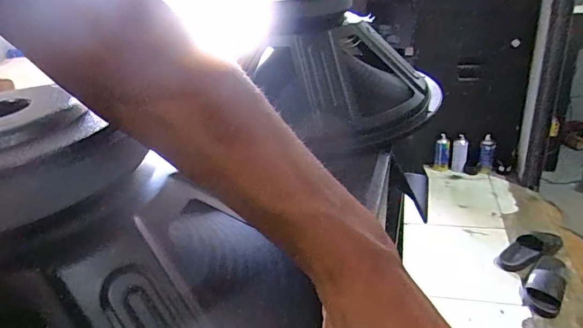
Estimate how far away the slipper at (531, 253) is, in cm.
150.6
